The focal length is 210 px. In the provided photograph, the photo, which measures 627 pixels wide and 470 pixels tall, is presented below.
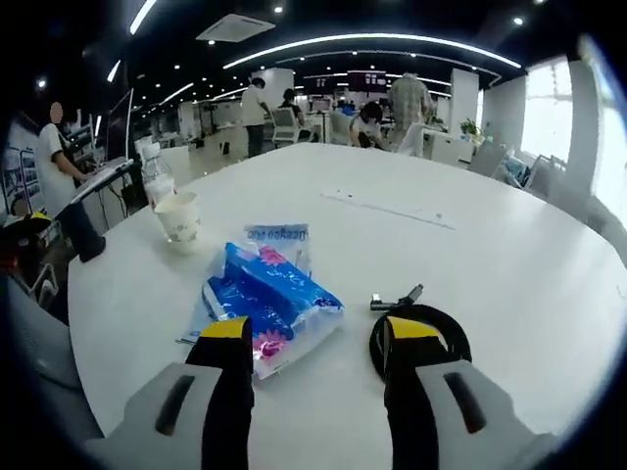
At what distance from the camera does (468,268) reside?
24.2 cm

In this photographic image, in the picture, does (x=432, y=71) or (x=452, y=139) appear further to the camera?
(x=432, y=71)

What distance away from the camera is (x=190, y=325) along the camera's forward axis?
181mm

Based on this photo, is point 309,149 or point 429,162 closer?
point 429,162

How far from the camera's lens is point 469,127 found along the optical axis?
2215 millimetres

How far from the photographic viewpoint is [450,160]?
2.31m

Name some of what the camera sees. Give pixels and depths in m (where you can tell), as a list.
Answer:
- black cable coil (455, 334)
- blue snack bag (265, 299): 0.169 m

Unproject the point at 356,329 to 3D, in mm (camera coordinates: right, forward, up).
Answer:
(38, 186, -97)

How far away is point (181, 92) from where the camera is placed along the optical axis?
13.005 feet

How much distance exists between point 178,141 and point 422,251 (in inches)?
254.46

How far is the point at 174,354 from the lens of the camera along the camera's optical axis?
0.15 metres

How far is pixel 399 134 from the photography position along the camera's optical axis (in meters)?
2.21

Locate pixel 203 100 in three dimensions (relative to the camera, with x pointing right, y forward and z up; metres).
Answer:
(-3.335, 4.472, 3.816)

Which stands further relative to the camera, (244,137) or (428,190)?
(244,137)

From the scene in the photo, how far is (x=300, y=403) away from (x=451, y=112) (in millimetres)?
5726

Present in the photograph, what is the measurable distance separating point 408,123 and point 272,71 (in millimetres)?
4751

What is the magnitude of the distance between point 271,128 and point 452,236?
348.4 centimetres

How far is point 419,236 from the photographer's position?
0.32 meters
